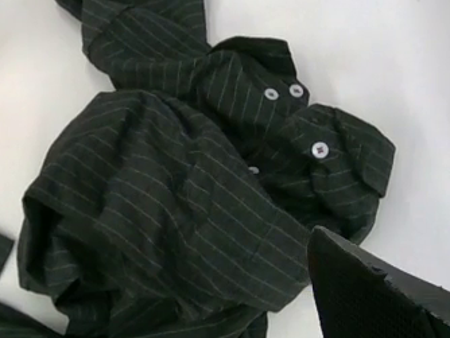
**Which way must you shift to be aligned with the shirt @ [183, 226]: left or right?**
Right, I think.

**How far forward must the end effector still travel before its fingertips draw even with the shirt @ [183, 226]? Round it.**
5 inches from the fingertips.

